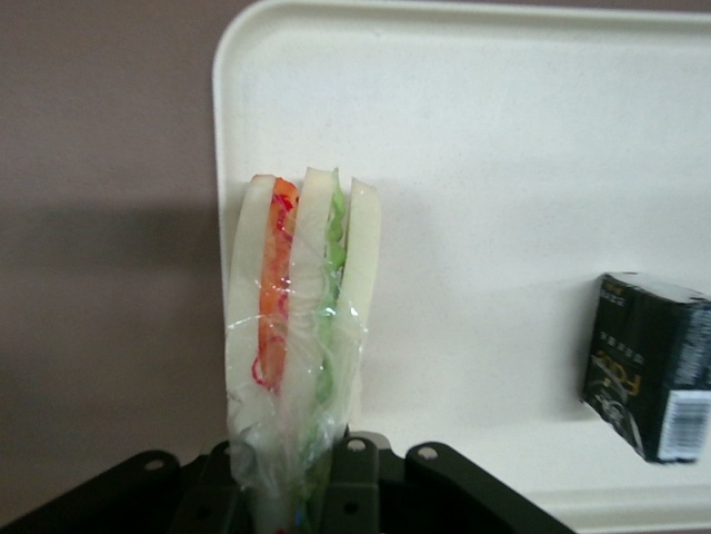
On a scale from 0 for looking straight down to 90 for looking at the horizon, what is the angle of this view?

12°.

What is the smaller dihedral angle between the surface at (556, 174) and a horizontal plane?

1°.

